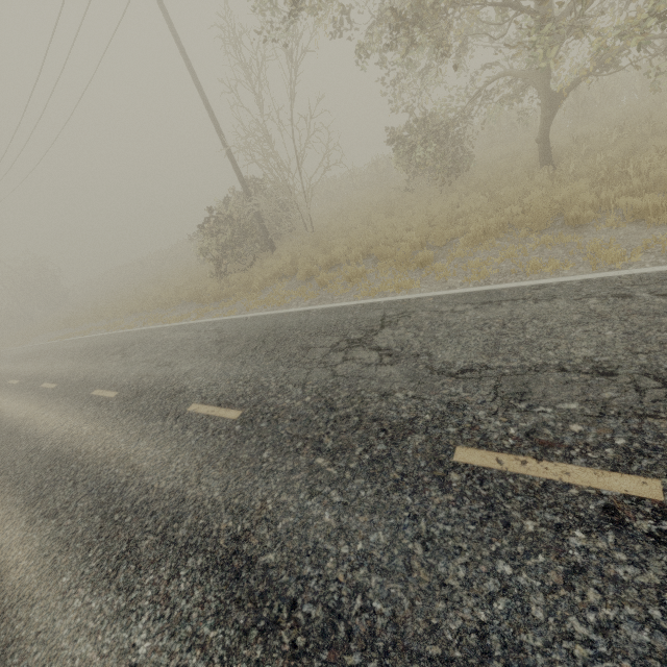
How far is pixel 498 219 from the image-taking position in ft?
26.5

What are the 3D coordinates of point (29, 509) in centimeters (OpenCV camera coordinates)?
(-524, 303, 575)

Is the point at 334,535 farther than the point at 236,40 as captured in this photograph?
No

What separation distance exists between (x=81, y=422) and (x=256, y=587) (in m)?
7.11

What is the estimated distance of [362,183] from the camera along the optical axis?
22.6 metres

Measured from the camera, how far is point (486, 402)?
12.3ft

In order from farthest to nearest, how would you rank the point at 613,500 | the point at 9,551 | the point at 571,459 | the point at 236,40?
1. the point at 236,40
2. the point at 9,551
3. the point at 571,459
4. the point at 613,500

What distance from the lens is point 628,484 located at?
256cm

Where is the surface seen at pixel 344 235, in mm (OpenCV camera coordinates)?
(454, -4084, 13828)

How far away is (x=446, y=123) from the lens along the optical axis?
11727 mm

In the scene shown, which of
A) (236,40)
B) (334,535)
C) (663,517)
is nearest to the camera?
(663,517)

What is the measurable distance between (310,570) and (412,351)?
10.3 ft

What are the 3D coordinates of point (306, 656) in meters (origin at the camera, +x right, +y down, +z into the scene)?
(-0.20, 2.42, 2.50)

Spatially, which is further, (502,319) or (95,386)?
(95,386)

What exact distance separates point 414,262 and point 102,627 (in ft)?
27.9

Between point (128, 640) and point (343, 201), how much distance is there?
20.1 meters

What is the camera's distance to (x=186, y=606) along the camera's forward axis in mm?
3205

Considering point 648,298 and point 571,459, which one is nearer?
point 571,459

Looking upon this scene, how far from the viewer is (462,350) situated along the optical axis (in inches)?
184

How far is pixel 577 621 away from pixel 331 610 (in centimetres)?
170

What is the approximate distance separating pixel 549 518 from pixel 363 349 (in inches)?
139

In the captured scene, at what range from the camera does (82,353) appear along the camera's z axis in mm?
14102

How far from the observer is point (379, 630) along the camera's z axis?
245 cm
